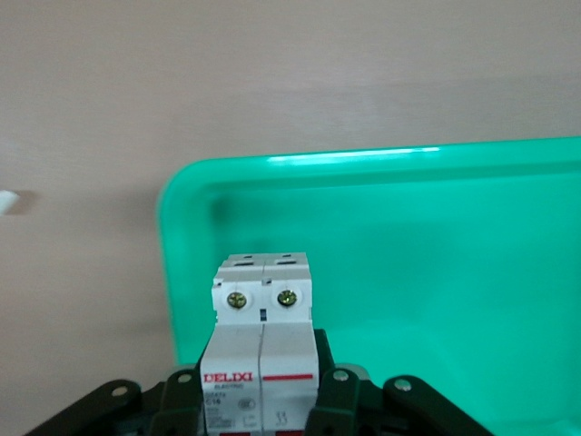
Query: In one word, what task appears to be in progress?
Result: Transferring
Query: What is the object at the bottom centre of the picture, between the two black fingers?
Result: It is a white circuit breaker.
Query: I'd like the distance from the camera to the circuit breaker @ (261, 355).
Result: roughly 0.113 meters
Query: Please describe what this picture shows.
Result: A white circuit breaker is held between the black fingers of a gripper, in front of a green plastic tray on a plain light-coloured surface.
